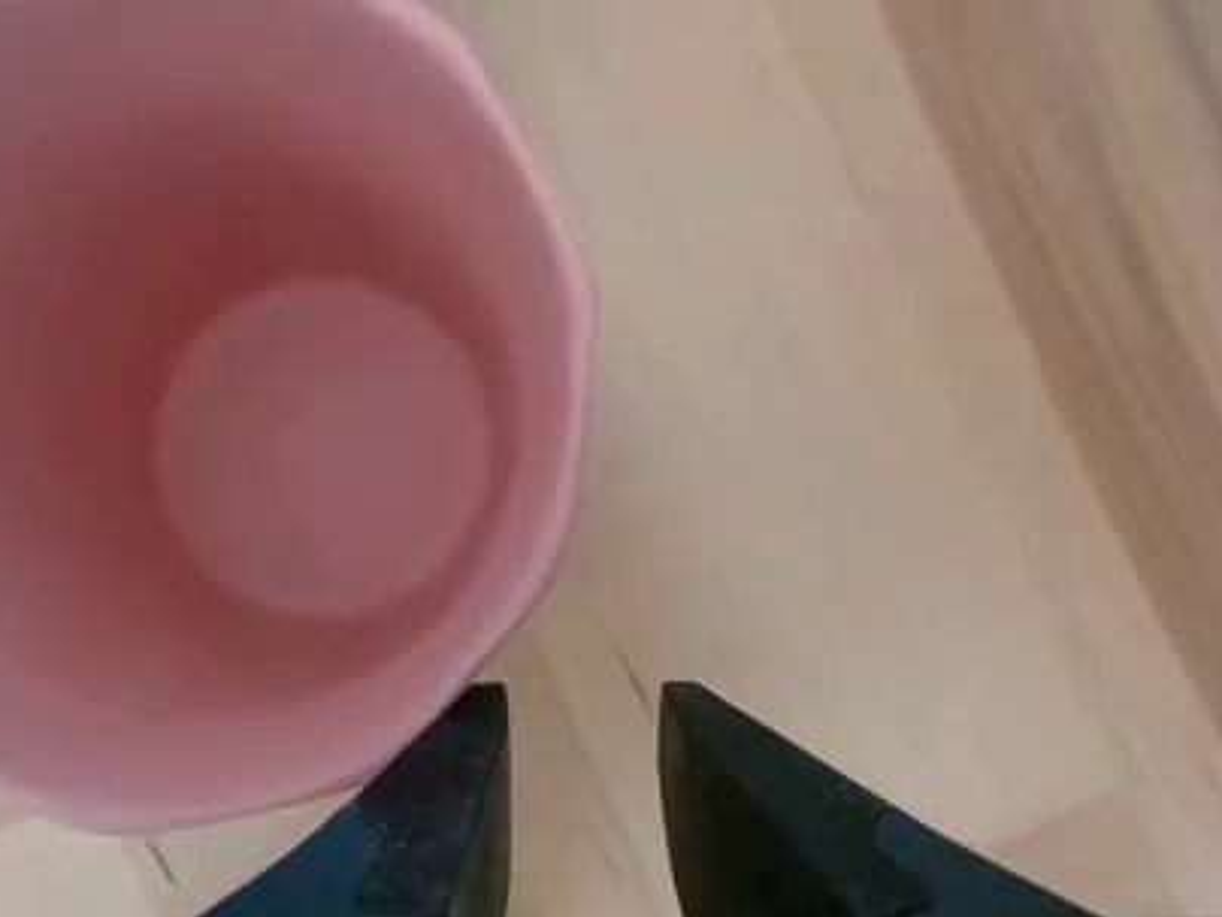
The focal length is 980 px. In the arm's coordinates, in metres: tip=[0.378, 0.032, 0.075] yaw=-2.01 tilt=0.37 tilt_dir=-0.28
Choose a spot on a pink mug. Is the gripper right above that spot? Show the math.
Pink mug: at (155, 352)
Where the gripper would land: (579, 650)
Error right in the image ≈ -0.076 m
Error up in the image ≈ 0.054 m
Image right, in the arm's axes = (cos(yaw), sin(yaw)) = (cos(-2.01), sin(-2.01)) = (-0.425, -0.905)
Image up, in the arm's axes = (-sin(yaw), cos(yaw)) = (0.905, -0.425)
Move = error right · image right + error up · image up = -0.076 · (-0.425, -0.905) + 0.054 · (0.905, -0.425) = (0.081, 0.046) m
Target = tip + move = (0.378, 0.032) + (0.081, 0.046) = (0.459, 0.078) m
Length of the move = √(0.081² + 0.046²) = 0.093 m
Lined up (within 0.02 m)? 0.093 ≥ 0.02, so no
